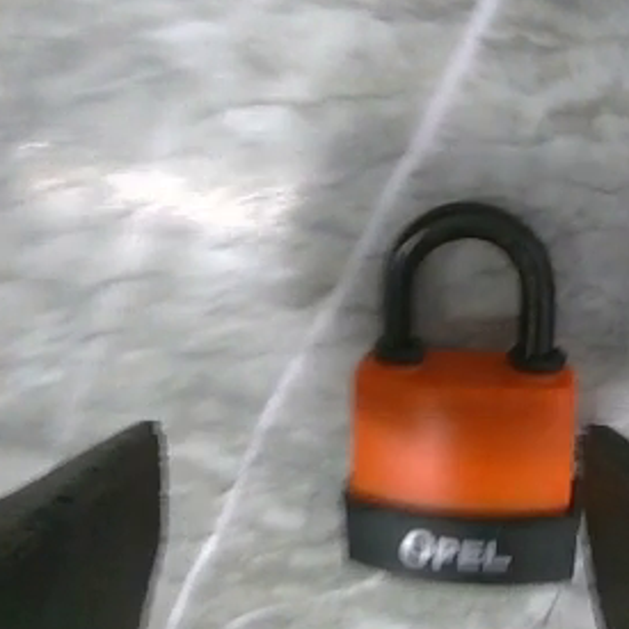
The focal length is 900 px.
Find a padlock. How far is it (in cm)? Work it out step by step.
Location: (460, 488)
Edges: (462, 202), (462, 579)
Apparent span = 579 - 202 = 377 px
True span ~ 7.1 cm
Depth = focal length * true span / apparent span = 900 * 7.1 / 377 = 16.9 cm
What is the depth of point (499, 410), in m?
0.161
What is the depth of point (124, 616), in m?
0.128
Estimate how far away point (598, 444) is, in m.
0.139
